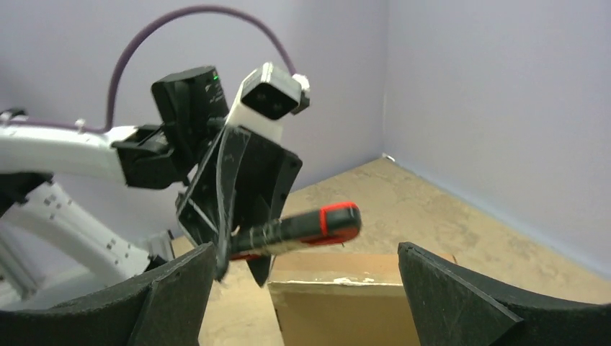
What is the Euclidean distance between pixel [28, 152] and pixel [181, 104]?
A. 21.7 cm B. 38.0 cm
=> A.
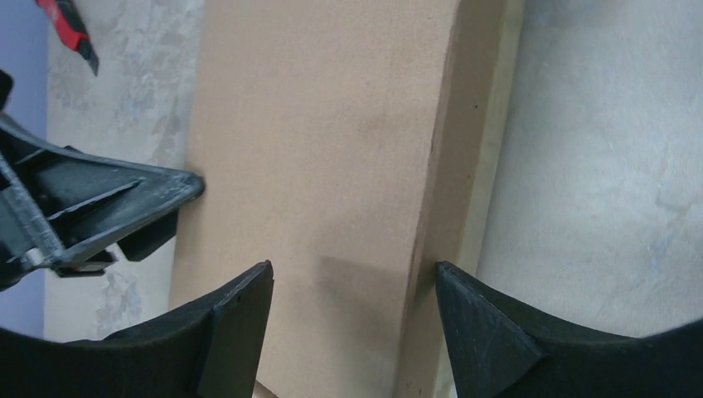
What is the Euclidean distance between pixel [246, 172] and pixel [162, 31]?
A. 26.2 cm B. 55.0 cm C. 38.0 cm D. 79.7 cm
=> A.
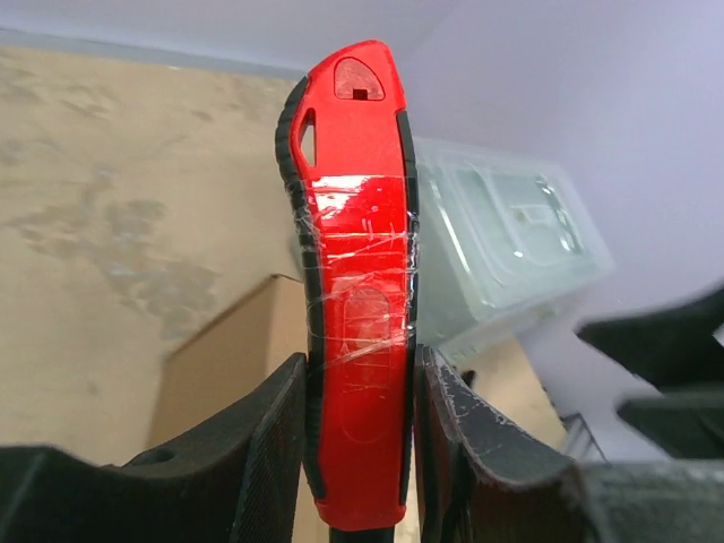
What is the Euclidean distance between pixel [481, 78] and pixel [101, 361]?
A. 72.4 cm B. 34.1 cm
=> A.
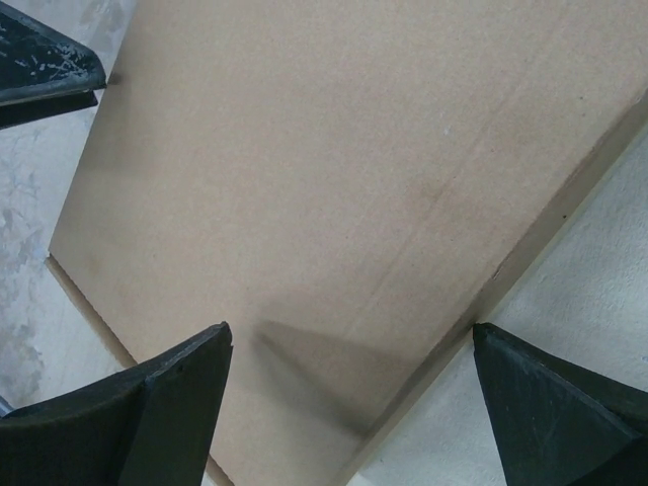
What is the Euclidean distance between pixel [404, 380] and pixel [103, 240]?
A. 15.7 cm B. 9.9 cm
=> A.
